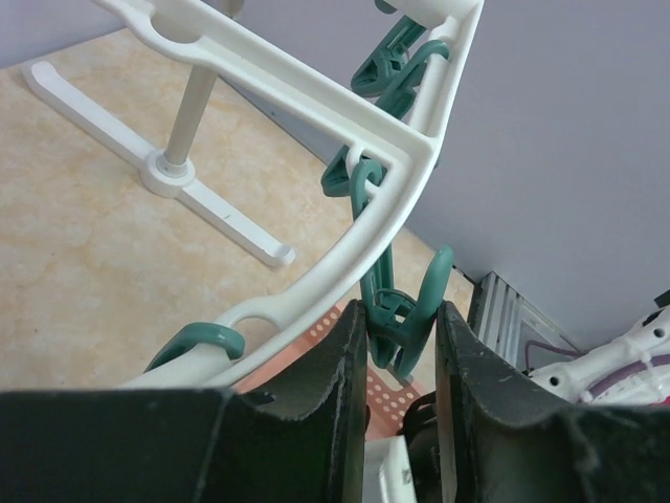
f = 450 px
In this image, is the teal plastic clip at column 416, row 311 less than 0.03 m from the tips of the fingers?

Yes

